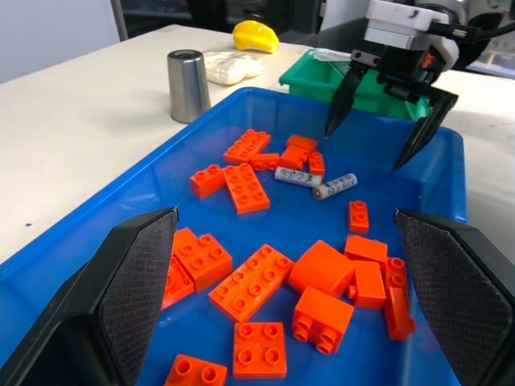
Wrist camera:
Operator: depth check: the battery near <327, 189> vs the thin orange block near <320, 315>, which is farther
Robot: The battery
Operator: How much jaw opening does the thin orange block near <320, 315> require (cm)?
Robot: 3.0 centimeters
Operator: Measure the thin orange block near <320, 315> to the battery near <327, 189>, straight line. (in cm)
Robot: 13.8 centimeters
